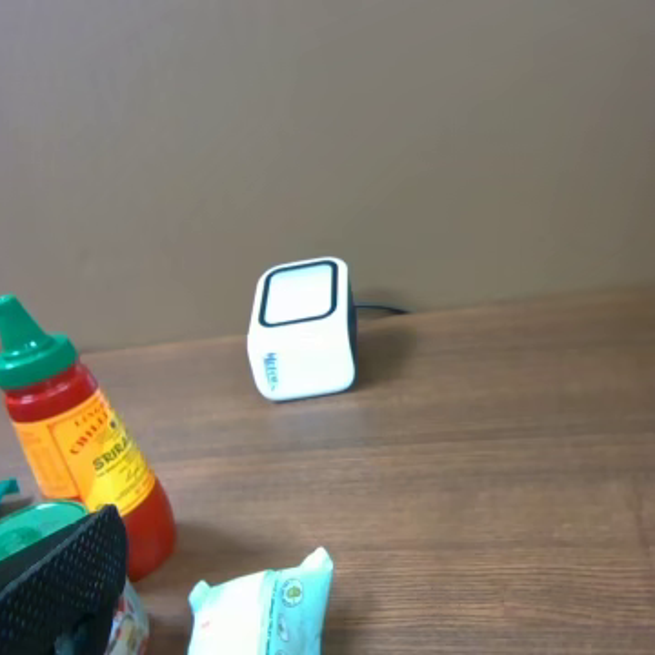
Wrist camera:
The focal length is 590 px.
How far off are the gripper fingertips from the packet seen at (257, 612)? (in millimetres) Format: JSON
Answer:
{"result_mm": 212}
